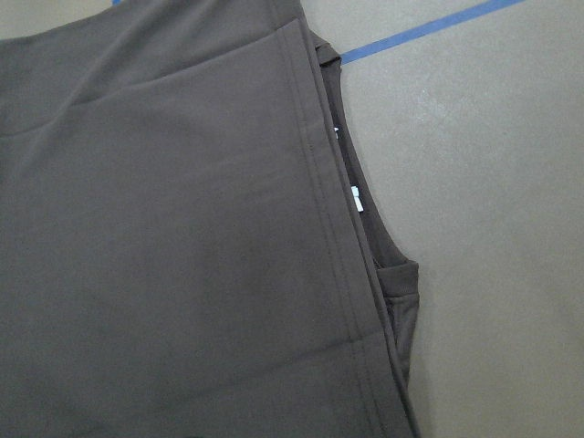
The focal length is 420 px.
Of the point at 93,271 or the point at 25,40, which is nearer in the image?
the point at 93,271

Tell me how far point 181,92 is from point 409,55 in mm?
188

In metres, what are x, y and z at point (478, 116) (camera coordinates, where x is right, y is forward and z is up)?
(0.122, 0.279, 0.067)

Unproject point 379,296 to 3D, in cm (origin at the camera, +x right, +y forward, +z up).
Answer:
(5.2, 25.5, -4.8)

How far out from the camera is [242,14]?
1.226 ft

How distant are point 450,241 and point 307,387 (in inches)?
4.84

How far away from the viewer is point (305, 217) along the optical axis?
0.29 m

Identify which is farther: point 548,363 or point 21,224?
point 21,224

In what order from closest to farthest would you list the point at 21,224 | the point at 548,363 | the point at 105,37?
the point at 548,363, the point at 21,224, the point at 105,37

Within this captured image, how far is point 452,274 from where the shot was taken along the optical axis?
25.0 centimetres

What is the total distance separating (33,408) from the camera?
0.30 metres

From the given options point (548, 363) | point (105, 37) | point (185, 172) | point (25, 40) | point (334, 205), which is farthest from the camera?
point (25, 40)

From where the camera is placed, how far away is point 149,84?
37.5 cm

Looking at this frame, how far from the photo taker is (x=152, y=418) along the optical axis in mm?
269

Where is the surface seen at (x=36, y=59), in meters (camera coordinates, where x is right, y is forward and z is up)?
(-0.264, 0.434, 0.163)

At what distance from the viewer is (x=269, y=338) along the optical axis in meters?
0.27

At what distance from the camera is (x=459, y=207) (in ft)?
0.86

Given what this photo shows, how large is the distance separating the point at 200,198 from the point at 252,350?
0.12 meters

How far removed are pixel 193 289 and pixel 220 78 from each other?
6.97 inches

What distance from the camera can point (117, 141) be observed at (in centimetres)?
36.1

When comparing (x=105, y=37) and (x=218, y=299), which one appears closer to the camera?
(x=218, y=299)

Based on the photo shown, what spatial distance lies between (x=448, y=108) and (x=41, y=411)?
351 mm

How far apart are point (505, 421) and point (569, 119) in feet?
0.60
